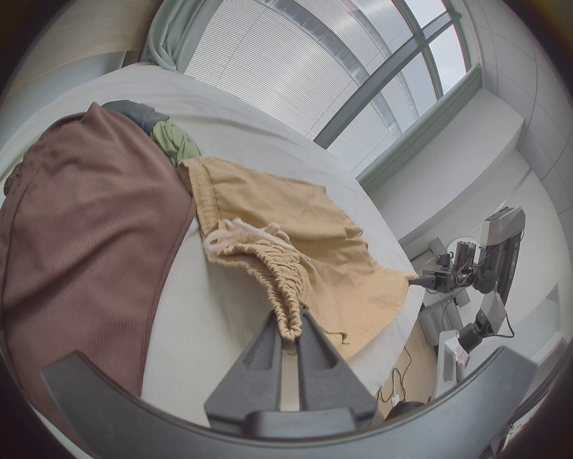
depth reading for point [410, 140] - 1.4 m
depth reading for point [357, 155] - 1.6 m
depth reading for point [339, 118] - 1.2 m
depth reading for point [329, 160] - 1.1 m
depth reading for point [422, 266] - 1.8 m
